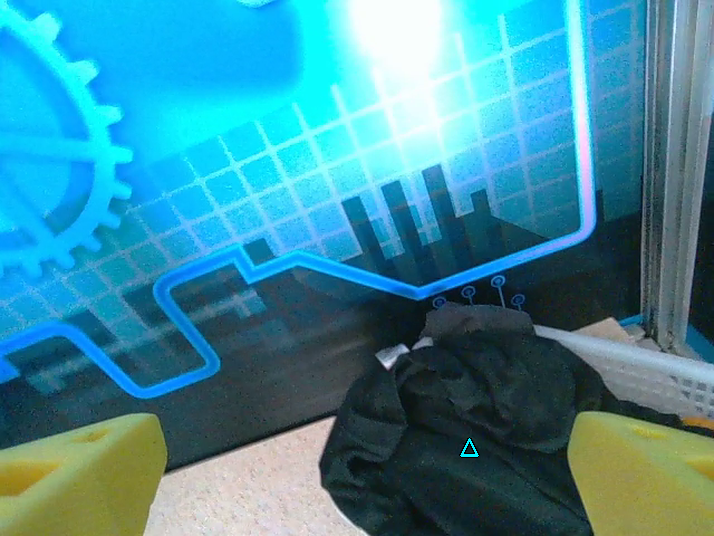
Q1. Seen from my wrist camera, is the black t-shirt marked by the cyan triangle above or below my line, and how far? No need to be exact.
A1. Down: 9 inches

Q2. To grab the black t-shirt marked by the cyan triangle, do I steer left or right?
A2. Right

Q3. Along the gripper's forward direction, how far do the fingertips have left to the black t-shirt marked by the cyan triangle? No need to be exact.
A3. 8 inches

